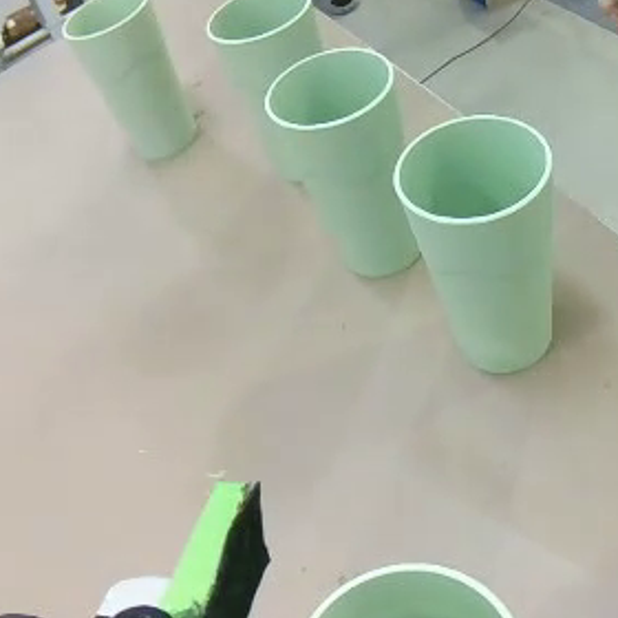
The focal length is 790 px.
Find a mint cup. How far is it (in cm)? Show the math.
Pixel: (473, 179)
Edges: (420, 243), (550, 243)
Apparent size = 550 - 420 = 130 px
Physical size: about 7.3 cm
Depth = focal length * physical size / apparent size = 790 * 7.3 / 130 = 44.4 cm
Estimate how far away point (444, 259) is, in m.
0.436
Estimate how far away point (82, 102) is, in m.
0.884
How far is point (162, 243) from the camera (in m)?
0.680
